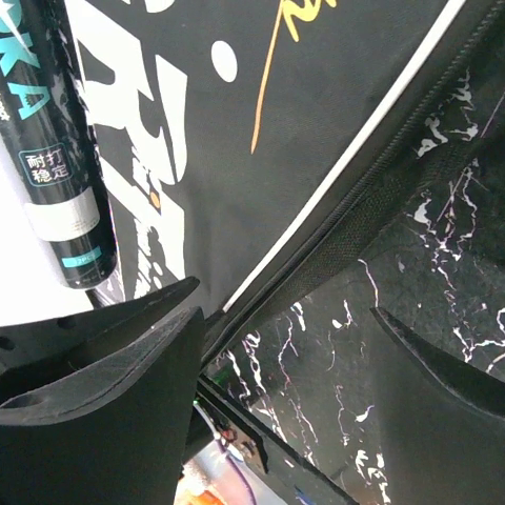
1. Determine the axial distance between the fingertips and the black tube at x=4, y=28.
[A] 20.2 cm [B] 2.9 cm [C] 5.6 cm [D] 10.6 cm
[A] 20.2 cm
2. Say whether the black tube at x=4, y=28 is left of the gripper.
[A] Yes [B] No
[A] Yes
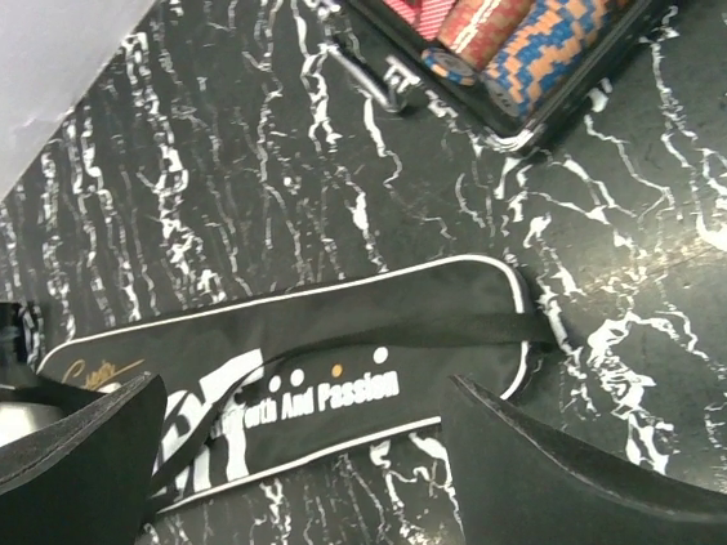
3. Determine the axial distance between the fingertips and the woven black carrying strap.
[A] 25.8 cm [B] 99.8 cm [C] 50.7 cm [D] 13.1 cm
[D] 13.1 cm
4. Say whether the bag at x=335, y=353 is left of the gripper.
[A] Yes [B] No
[B] No
